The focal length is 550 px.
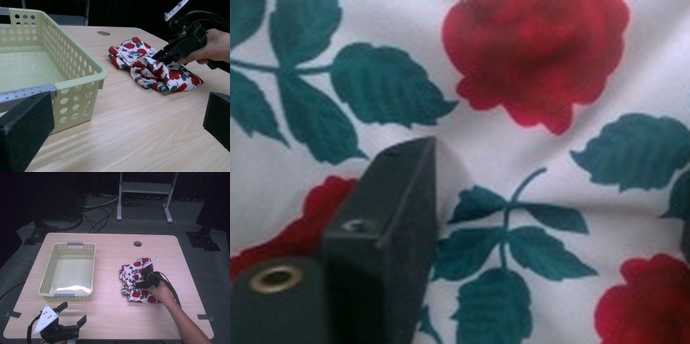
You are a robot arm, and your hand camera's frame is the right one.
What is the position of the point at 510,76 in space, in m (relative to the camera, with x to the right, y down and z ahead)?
(0.008, -0.016, 0.088)

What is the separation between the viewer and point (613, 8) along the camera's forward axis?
84 mm

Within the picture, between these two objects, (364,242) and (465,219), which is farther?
(465,219)

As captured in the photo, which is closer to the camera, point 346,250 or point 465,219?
point 346,250

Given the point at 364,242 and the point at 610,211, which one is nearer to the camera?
the point at 364,242

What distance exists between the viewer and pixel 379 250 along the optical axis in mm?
66

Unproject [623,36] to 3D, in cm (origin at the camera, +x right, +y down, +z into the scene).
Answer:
(2.6, -2.2, 8.5)

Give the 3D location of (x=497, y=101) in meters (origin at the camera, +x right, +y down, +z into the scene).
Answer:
(0.006, -0.012, 0.089)

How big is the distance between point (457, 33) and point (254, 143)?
1.44 inches

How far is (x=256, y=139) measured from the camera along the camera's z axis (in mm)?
89

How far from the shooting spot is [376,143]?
0.299 ft

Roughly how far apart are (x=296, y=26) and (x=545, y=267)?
0.179 ft

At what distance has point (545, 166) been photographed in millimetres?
87

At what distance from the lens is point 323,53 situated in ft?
0.287

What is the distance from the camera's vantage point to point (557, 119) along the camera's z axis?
0.286 ft

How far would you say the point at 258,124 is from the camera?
0.292 ft

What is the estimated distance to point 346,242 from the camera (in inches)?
2.61

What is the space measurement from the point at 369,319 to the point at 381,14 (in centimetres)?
4.6
